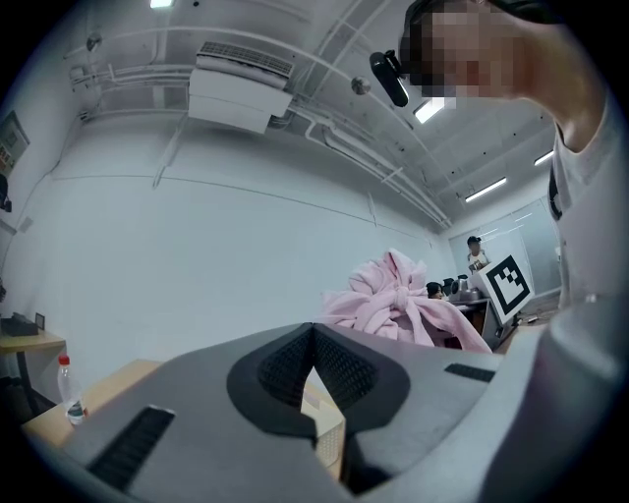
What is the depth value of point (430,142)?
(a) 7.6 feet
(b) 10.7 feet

(a)

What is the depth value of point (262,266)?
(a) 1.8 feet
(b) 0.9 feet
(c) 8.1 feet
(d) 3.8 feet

(d)

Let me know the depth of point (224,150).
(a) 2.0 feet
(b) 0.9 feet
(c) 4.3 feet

(c)

